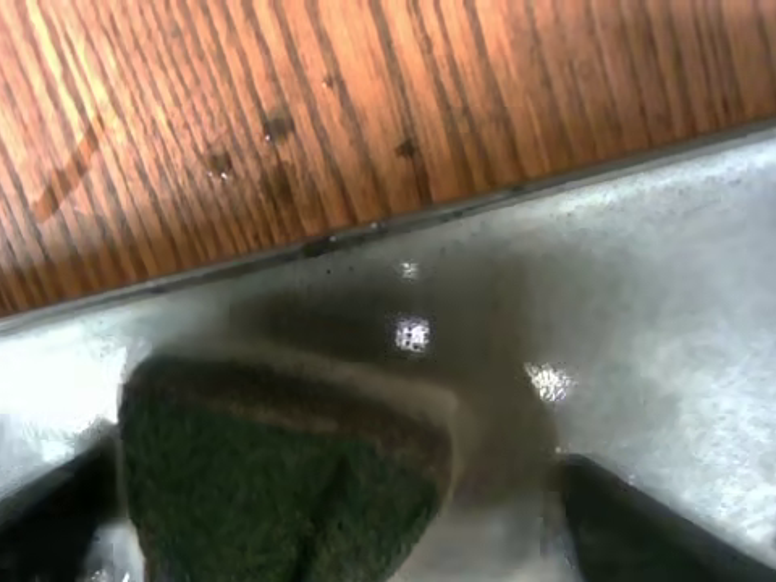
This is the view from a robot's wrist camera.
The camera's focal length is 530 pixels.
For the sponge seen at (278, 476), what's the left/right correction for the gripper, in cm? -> Left: 0.8 centimeters
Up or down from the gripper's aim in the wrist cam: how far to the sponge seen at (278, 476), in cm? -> Up: 0.8 centimeters
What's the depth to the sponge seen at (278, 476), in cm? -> 8.5 centimeters
